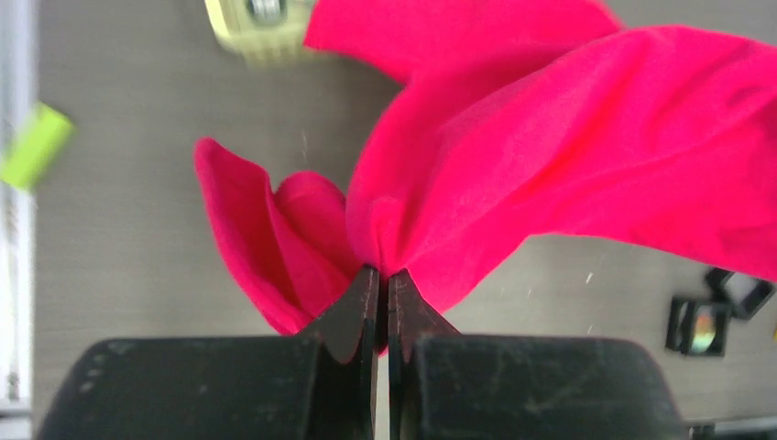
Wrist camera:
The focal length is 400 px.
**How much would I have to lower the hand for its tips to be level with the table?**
27.7 cm.

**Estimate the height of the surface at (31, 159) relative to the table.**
1.5 cm.

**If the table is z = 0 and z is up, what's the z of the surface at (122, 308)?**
0.0 cm.

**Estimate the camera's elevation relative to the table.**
42.3 cm.

